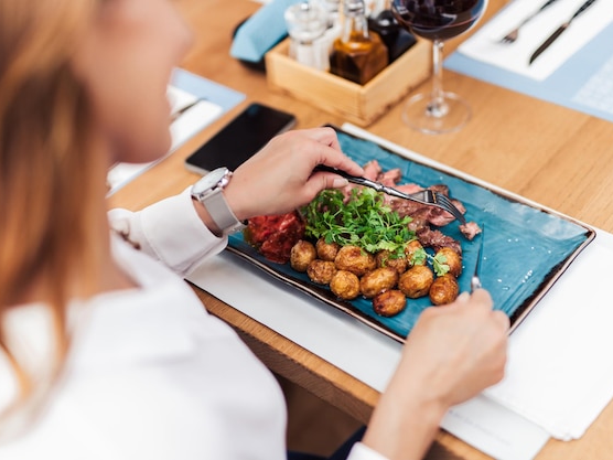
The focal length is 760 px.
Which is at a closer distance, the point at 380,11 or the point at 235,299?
the point at 235,299

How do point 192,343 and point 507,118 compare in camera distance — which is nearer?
point 192,343

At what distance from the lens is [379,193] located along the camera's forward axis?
1.04m

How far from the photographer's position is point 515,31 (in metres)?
1.41

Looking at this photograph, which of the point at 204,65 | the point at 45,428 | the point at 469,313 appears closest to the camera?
the point at 45,428

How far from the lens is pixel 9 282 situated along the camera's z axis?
593 mm

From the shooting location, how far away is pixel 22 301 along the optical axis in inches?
24.8

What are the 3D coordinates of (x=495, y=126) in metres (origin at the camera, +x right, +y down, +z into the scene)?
(0.31, -0.17, 1.23)

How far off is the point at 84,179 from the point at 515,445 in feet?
1.69

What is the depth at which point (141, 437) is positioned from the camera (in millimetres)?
636

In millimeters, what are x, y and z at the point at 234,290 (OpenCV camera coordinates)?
(-98, 82, 1027)

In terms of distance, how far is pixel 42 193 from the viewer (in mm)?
580

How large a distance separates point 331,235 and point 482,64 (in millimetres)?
555

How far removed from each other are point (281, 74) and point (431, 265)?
56 cm

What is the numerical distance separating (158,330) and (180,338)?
0.8 inches

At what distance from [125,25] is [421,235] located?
499 mm

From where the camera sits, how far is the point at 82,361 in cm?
63

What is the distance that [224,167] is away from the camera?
3.94 ft

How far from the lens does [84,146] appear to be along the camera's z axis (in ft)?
1.98

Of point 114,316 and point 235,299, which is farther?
point 235,299

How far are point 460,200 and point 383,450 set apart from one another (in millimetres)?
411

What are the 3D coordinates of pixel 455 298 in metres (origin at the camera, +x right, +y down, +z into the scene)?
(0.18, 0.08, 0.92)

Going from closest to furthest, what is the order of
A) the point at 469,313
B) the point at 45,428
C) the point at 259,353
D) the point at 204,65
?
the point at 45,428 → the point at 469,313 → the point at 259,353 → the point at 204,65
